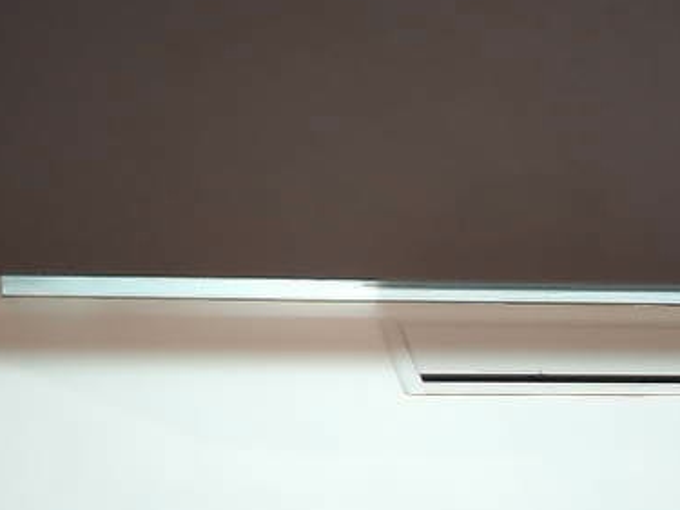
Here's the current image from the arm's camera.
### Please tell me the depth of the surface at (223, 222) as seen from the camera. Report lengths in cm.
It's about 62.6 cm away.

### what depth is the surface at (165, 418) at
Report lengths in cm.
48.4 cm or so.

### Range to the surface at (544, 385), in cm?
About 55.5 cm from the camera.

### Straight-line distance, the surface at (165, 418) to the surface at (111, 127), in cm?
approx 22.2 cm

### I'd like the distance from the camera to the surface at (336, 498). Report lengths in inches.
The camera is 16.5 in from the surface at (336, 498).

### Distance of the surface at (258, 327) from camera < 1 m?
yes

